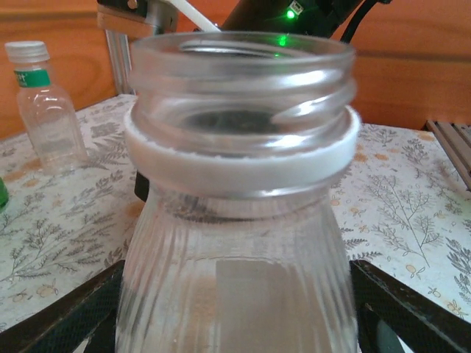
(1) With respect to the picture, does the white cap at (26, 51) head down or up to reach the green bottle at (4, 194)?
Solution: Down
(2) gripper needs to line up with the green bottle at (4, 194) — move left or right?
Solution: Left
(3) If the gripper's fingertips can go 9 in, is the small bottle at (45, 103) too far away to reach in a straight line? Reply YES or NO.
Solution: YES
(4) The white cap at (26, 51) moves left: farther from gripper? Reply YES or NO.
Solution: YES
